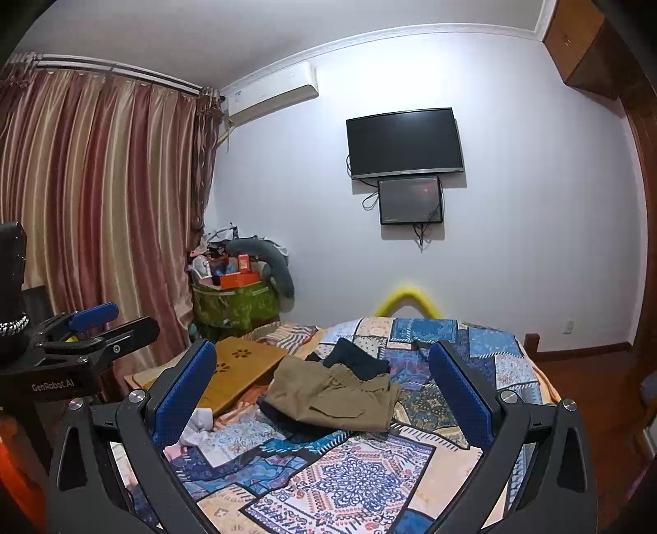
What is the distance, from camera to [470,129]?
121.4 cm

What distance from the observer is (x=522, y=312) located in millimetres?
1268

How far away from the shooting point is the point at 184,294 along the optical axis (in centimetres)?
179.9

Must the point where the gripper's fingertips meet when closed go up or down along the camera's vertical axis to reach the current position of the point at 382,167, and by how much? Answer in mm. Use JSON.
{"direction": "up", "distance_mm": 693}

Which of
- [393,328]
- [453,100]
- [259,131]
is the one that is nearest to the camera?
[393,328]

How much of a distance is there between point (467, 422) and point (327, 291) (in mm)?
1780

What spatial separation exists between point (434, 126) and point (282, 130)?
115.5cm

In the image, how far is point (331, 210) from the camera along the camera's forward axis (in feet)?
5.67

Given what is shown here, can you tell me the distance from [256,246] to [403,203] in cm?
105.2

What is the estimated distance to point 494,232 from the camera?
1.29m

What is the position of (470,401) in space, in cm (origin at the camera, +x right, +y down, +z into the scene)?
(5.7, 4.9, 7.5)

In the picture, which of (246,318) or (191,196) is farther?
(191,196)

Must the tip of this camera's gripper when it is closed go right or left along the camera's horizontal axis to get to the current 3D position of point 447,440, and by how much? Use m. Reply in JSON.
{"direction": "right", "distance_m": 0.253}

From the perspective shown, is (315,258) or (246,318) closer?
(246,318)

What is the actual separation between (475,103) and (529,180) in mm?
606

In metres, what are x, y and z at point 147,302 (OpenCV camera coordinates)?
(-1.192, 0.202, 1.441)

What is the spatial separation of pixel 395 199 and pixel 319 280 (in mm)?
798

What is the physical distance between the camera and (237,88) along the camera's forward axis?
184.8cm

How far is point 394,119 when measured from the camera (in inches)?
53.48

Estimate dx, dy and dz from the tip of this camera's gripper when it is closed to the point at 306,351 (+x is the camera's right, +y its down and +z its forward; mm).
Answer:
(-55, 252, 766)

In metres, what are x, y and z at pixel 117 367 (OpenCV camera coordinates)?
(-1.290, 0.599, 1.132)

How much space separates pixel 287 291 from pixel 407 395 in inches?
57.31

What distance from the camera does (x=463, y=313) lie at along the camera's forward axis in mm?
1457

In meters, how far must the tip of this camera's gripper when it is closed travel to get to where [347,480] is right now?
0.31

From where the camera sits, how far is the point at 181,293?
1.76 meters

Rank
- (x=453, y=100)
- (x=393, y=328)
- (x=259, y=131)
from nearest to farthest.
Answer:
(x=393, y=328)
(x=453, y=100)
(x=259, y=131)
